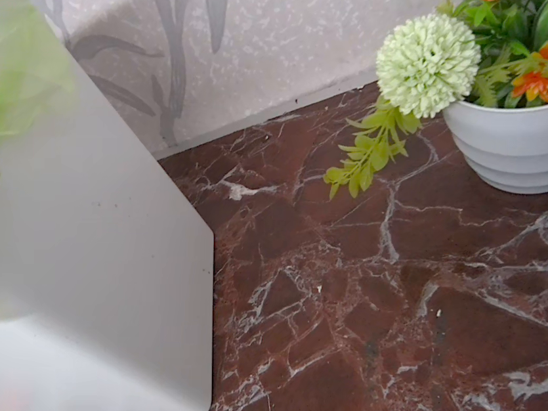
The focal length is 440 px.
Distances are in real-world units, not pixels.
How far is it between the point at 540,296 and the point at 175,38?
454 millimetres

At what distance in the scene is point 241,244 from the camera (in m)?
0.486

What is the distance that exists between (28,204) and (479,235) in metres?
0.344

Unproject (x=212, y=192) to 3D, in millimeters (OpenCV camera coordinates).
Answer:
(-81, -15, 551)

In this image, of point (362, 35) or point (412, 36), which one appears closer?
point (412, 36)

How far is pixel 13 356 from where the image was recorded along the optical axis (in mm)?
255

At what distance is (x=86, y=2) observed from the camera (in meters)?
0.505

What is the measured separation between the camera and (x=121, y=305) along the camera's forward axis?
0.308 m

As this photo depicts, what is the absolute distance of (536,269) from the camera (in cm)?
35.7

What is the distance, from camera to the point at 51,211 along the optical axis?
0.865 ft

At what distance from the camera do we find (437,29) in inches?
11.52

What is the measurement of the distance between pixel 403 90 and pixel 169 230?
23.0cm

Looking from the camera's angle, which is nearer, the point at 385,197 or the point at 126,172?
the point at 126,172

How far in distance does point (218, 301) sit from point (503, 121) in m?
0.294

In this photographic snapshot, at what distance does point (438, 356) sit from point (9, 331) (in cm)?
29.5

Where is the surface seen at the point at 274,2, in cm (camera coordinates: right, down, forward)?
(-0.3, -22.0, 51.3)

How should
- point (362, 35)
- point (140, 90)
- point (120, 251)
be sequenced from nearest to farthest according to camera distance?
point (120, 251) → point (362, 35) → point (140, 90)

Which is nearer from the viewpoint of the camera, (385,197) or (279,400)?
(279,400)

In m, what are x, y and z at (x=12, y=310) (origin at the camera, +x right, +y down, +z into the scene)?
(-0.141, 0.053, 0.225)

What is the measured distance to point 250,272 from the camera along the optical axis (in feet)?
1.513

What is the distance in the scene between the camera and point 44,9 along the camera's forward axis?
0.510 meters

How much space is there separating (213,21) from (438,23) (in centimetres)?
31.2

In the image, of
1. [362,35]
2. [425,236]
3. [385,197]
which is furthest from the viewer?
[362,35]
